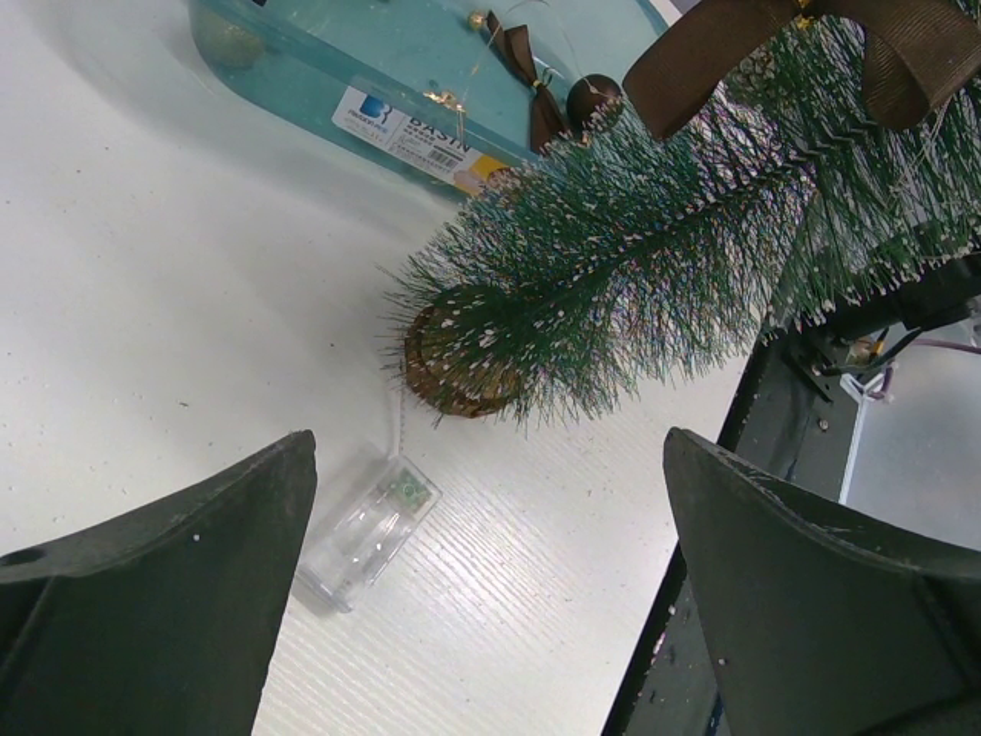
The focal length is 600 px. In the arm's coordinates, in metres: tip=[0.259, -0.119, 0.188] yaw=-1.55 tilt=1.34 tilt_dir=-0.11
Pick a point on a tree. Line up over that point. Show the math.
Tree: at (624, 259)
Spot straight below the gripper: (322, 540)
Error right in the picture: about 0.078 m
Error up in the picture: about 0.096 m
Picture right, in the arm's axes = (cos(yaw), sin(yaw)) = (cos(-1.55), sin(-1.55)) = (0.021, -1.000)
Picture up, in the arm's axes = (-sin(yaw), cos(yaw)) = (1.000, 0.021)
Move = error right * picture right + error up * picture up = 0.078 * (0.021, -1.000) + 0.096 * (1.000, 0.021) = (0.098, -0.076) m
Target = tip + move = (0.259, -0.119) + (0.098, -0.076) = (0.357, -0.195) m
Length of the move = sqrt(0.098^2 + (-0.076)^2) = 0.124 m
Lined up to begin with (within 0.02 m)? 0.124 >= 0.02, so no
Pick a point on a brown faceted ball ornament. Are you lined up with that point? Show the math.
Brown faceted ball ornament: at (593, 92)
Spot straight below the gripper: (322, 540)
Error right in the picture: about 0.172 m
Error up in the picture: about 0.361 m
Picture right, in the arm's axes = (cos(yaw), sin(yaw)) = (cos(-1.55), sin(-1.55)) = (0.021, -1.000)
Picture up, in the arm's axes = (-sin(yaw), cos(yaw)) = (1.000, 0.021)
Move = error right * picture right + error up * picture up = 0.172 * (0.021, -1.000) + 0.361 * (1.000, 0.021) = (0.365, -0.164) m
Target = tip + move = (0.259, -0.119) + (0.365, -0.164) = (0.624, -0.283) m
Length of the move = sqrt(0.365^2 + (-0.164)^2) = 0.400 m
Lined up (within 0.02 m)? 0.400 >= 0.02, so no
